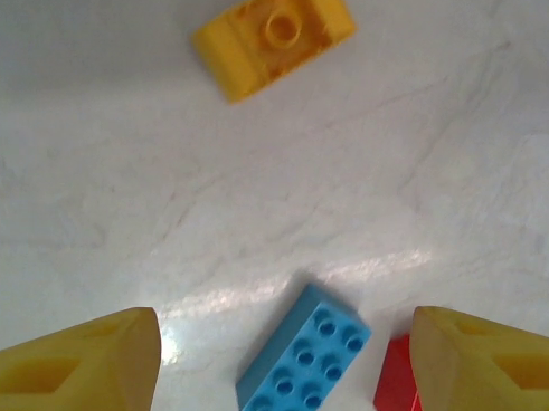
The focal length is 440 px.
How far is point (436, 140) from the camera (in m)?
0.211
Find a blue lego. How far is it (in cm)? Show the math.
Pixel: (302, 371)
Opposite edges: (268, 341), (333, 387)
Apparent size = sqrt((333 - 268)**2 + (387 - 341)**2) = 80 px
Physical size ~ 3.6 cm
Distance from the camera = focal length * physical size / apparent size = 440 * 3.6 / 80 = 19.8 cm
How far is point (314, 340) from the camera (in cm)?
19.5
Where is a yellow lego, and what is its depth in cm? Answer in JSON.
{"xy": [274, 28], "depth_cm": 16.8}
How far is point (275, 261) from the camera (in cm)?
20.5
